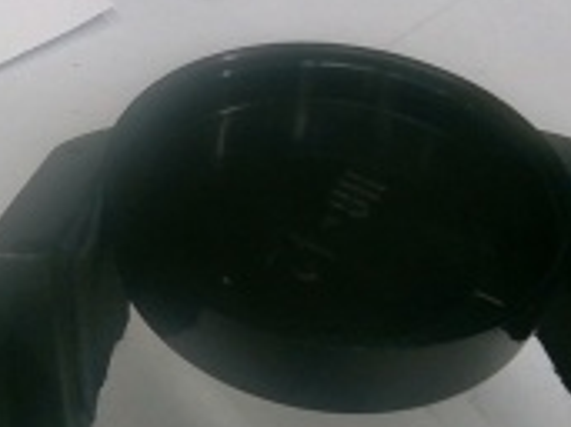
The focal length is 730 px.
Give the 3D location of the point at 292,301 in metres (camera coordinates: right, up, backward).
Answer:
(0.001, -0.011, -0.095)

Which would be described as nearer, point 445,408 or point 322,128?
point 322,128

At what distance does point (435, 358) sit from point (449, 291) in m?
0.016

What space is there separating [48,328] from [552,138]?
7.3 cm

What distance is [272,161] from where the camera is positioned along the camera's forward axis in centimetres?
11.4

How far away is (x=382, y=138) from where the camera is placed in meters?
0.117

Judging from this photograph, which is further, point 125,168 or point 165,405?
point 165,405

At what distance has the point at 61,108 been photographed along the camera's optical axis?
0.179 m

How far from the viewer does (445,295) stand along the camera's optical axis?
9.7cm

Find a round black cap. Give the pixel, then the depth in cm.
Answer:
(338, 221), 10.5 cm

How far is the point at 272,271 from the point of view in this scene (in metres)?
0.098

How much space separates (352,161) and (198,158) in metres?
0.024

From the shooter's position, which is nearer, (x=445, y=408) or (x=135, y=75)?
(x=445, y=408)

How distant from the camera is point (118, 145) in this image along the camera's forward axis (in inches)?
3.75

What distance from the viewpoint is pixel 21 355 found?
0.073 metres

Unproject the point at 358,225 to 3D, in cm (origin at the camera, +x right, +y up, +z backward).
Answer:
(1.0, -0.2, -10.5)

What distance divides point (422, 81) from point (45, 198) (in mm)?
62

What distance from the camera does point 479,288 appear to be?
0.097 meters
